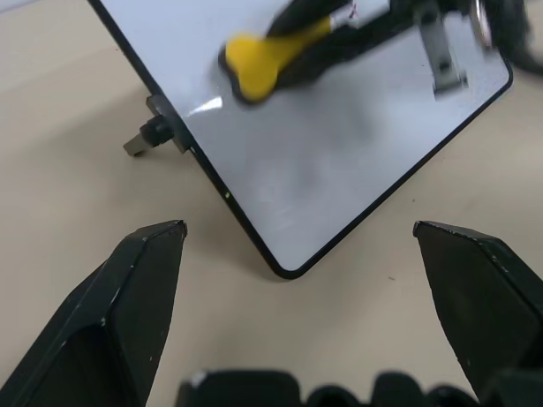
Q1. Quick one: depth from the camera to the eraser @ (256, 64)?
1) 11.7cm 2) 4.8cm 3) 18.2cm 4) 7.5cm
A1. 3) 18.2cm

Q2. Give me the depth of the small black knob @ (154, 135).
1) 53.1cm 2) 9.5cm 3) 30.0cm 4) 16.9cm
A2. 4) 16.9cm

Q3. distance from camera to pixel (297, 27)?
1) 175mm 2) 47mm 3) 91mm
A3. 1) 175mm

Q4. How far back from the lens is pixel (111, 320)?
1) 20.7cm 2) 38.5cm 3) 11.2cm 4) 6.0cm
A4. 4) 6.0cm

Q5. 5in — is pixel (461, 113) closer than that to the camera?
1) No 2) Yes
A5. 1) No

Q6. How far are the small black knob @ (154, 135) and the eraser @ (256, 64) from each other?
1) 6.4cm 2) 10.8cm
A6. 1) 6.4cm

